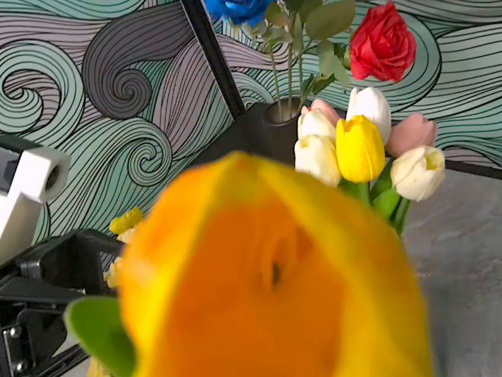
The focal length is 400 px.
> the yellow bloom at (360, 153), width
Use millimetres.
about 32 mm
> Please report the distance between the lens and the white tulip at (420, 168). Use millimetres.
about 266 mm
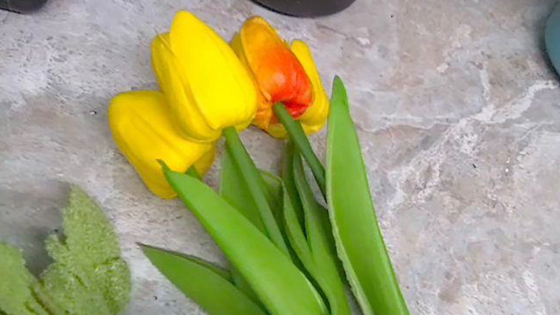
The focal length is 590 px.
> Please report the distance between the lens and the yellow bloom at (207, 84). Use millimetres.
about 221 mm
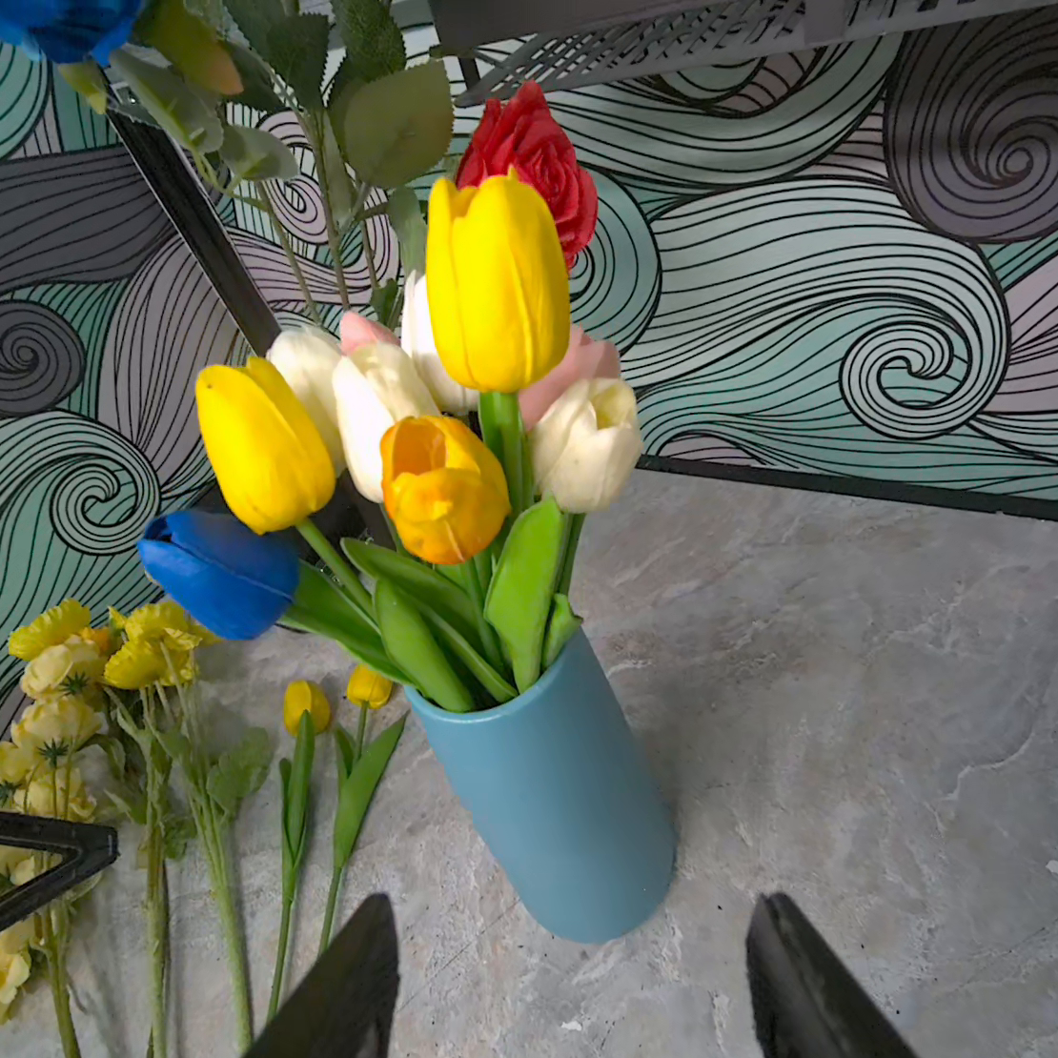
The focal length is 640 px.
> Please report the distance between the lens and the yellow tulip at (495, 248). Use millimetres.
about 136 mm
